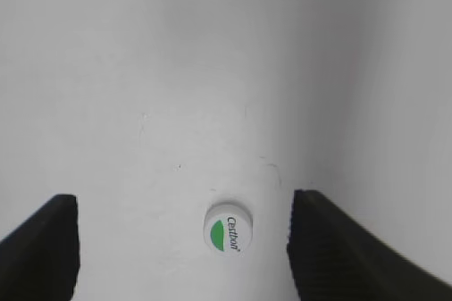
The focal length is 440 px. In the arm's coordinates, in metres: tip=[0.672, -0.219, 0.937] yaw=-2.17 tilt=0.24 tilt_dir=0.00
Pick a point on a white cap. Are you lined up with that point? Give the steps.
White cap: at (228, 226)
Where the gripper would land: (214, 117)
Offset right in the picture ≈ 0.010 m
Offset up in the picture ≈ -0.070 m
Picture right, in the arm's axes = (cos(yaw), sin(yaw)) = (cos(-2.17), sin(-2.17)) = (-0.564, -0.826)
Picture up, in the arm's axes = (-sin(yaw), cos(yaw)) = (0.826, -0.564)
Move = offset right × picture right + offset up × picture up = 0.010 × (-0.564, -0.826) + (-0.070) × (0.826, -0.564) = (-0.063, 0.031) m
New position = tip + move = (0.672, -0.219) + (-0.063, 0.031) = (0.609, -0.188) m
Distance to move = √((-0.063)² + 0.031²) = 0.070 m
Lined up (within 0.02 m)? 0.070 ≥ 0.02, so no
